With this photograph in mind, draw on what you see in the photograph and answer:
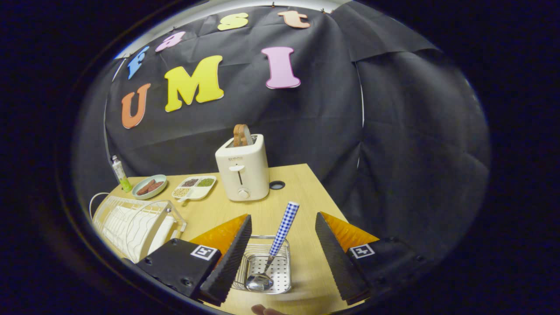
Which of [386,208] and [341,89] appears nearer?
[386,208]

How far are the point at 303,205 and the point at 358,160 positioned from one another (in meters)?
0.55

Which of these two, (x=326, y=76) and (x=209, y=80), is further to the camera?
(x=326, y=76)

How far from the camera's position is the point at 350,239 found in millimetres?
83

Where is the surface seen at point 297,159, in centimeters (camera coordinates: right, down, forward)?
(6.4, -1.0, 68.4)

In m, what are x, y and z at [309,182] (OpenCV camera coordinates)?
(0.085, 0.082, 0.459)

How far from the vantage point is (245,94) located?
0.54 meters

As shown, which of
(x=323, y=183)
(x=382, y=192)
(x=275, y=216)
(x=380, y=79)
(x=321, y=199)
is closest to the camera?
(x=275, y=216)

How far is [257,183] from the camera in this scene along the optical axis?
0.35 m

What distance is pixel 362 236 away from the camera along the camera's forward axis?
0.08 metres

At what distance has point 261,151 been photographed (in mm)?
361

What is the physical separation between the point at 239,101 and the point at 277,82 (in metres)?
0.20

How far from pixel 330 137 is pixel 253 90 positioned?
440 millimetres

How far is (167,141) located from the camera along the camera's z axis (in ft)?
1.73

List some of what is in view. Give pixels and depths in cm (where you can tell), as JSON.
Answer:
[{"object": "white plate", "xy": [162, 233]}, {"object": "blue-and-white checked handle", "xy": [280, 240]}, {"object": "white wire dish rack", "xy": [131, 223]}, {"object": "small perforated steel basket", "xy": [280, 273]}, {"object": "cream toaster", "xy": [243, 168], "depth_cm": 31.7}, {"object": "light wooden table", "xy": [302, 187], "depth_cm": 42.9}]

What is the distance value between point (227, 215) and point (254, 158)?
0.18m

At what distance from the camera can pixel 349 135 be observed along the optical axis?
0.67 m

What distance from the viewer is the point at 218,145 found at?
1.946ft
